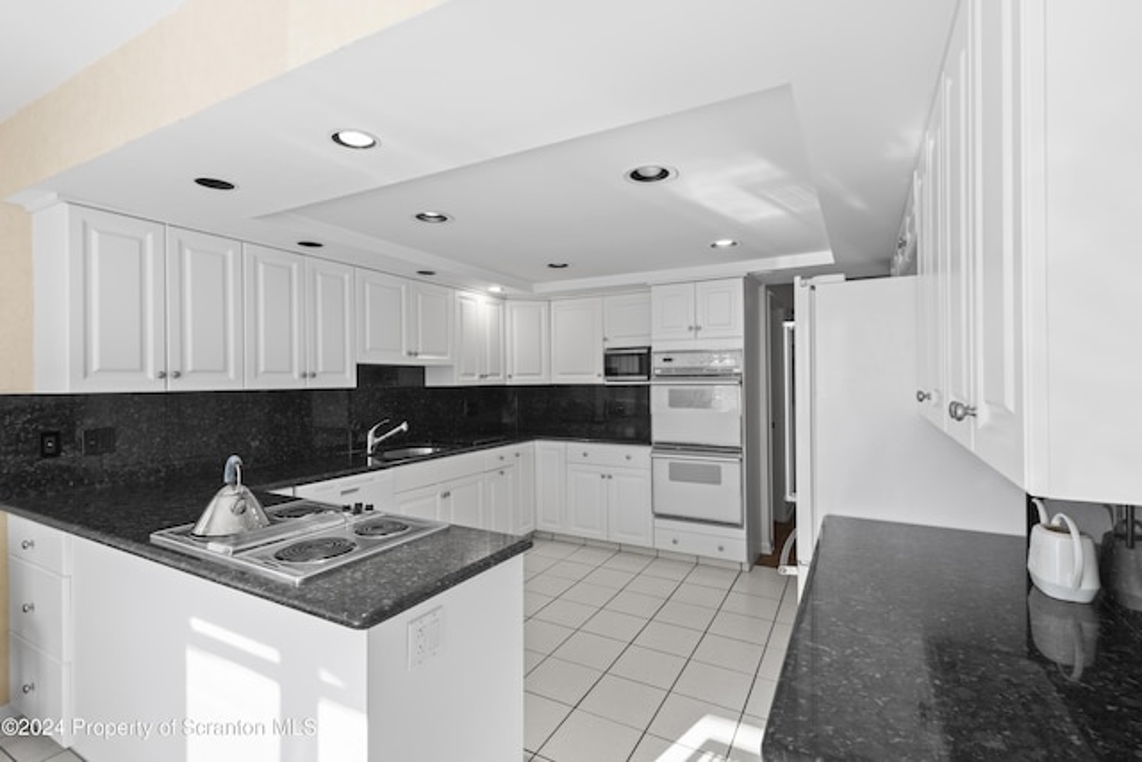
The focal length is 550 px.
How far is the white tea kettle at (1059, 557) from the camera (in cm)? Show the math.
Edges: (1033, 499), (1091, 602)
Real size ≈ 28.6 cm
Size in the image = √((1091 − 1033)² + (602 − 499)²) = 118 px
Depth = focal length × real size / size in the image = 550 × 28.6 / 118 = 133.3 cm
